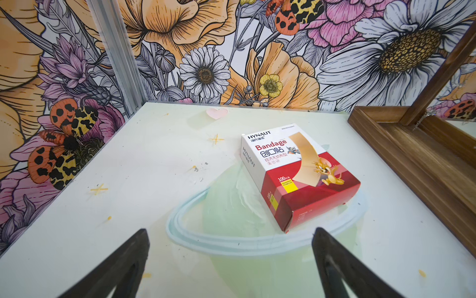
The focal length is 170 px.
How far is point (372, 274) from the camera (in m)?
0.06
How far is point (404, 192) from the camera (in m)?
0.25
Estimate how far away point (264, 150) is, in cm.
23.9
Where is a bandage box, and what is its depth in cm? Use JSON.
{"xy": [305, 183], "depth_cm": 19.9}
